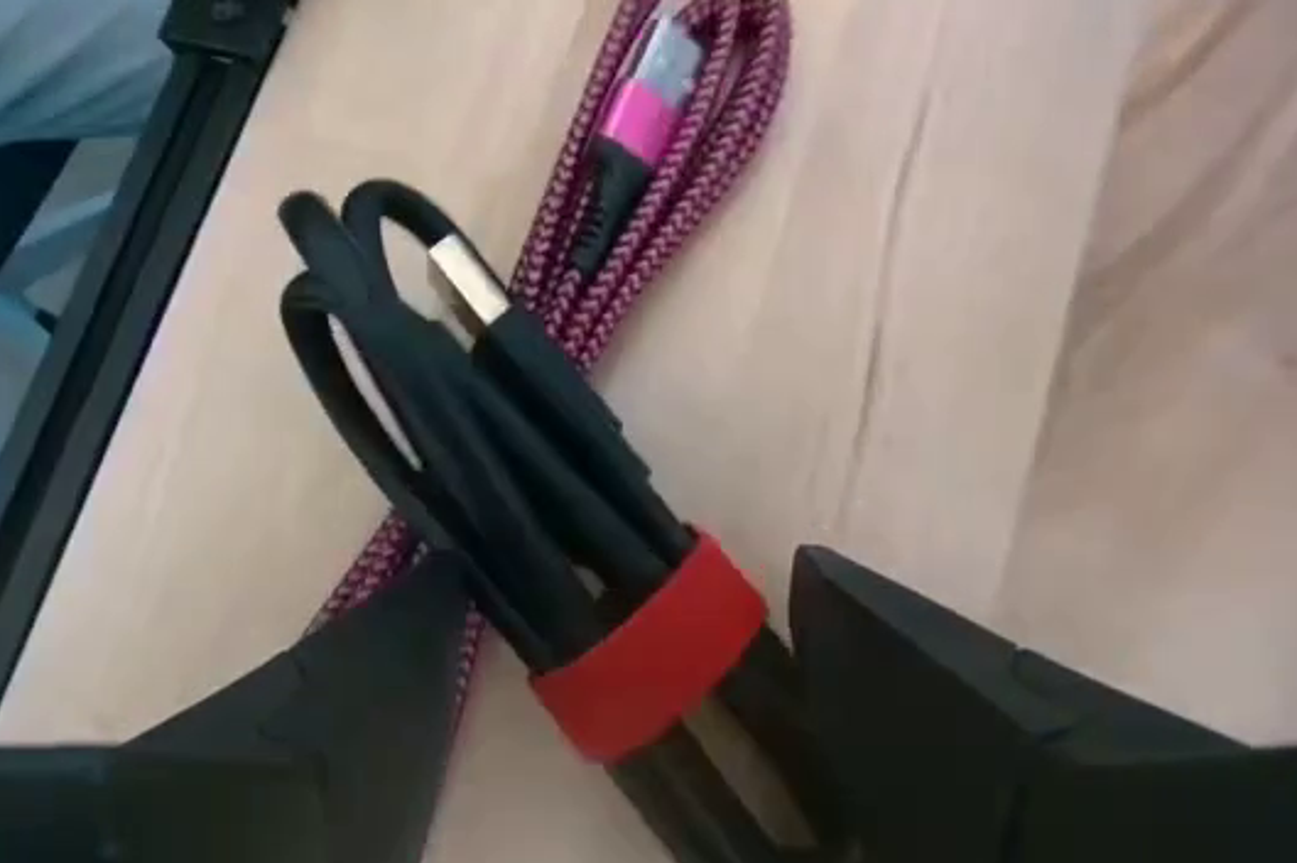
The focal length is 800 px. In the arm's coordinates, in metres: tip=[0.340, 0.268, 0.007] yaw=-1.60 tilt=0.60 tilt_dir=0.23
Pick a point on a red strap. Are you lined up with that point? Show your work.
Red strap: pixel (653, 655)
Where the gripper would land if lowered straight down: (634, 580)
Offset right in the image ~ 0.003 m
Offset up in the image ~ -0.010 m
Image right, in the arm's axes = (cos(yaw), sin(yaw)) = (cos(-1.60), sin(-1.60)) = (-0.029, -1.000)
Image up, in the arm's axes = (-sin(yaw), cos(yaw)) = (1.000, -0.029)
Move = offset right * image right + offset up * image up = 0.003 * (-0.029, -1.000) + (-0.010) * (1.000, -0.029) = (-0.010, -0.003) m
Target = tip + move = (0.340, 0.268) + (-0.010, -0.003) = (0.330, 0.265) m
Distance to move = sqrt((-0.010)**2 + (-0.003)**2) = 0.010 m
Lined up (within 0.02 m)? 0.010 < 0.02, so yes
